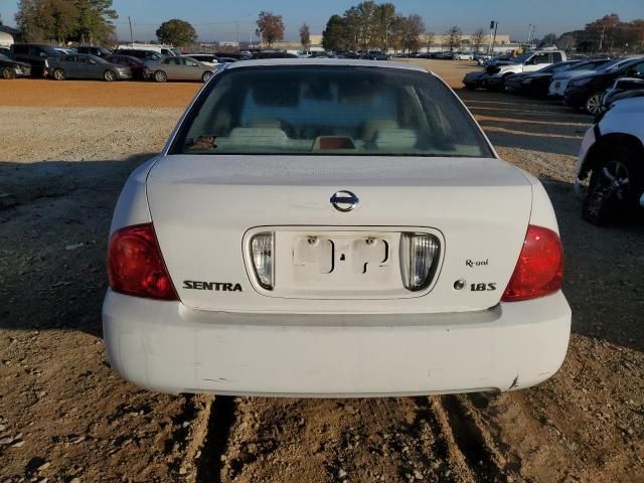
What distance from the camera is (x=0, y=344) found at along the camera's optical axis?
3.41m

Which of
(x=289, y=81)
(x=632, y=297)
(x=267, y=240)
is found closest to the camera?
(x=267, y=240)

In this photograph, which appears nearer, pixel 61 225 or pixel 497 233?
pixel 497 233

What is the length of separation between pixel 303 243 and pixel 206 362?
564mm

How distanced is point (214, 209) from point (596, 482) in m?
1.86

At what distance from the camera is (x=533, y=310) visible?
2.25 m

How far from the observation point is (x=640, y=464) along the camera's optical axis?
2.47 meters

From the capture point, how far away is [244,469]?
7.89 ft

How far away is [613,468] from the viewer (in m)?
2.44

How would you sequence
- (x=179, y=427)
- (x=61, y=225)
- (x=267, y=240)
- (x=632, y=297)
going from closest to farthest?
(x=267, y=240) < (x=179, y=427) < (x=632, y=297) < (x=61, y=225)

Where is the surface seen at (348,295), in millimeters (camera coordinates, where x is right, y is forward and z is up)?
(99, 2178, -200)

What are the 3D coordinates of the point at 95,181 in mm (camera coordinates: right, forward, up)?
(-2856, 7387, 754)

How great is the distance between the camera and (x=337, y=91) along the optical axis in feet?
10.3

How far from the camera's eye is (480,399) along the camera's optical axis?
294cm

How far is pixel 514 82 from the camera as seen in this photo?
84.1ft

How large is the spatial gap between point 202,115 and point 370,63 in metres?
1.08

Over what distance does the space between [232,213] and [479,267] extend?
926mm

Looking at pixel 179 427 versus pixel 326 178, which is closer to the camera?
pixel 326 178

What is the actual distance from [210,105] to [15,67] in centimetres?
3517

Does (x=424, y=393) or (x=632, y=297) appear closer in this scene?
(x=424, y=393)

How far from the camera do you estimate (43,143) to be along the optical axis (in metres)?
10.8

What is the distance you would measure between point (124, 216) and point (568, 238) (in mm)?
4358

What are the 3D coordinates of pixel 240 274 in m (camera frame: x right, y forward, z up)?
(-0.30, 2.14, -0.12)
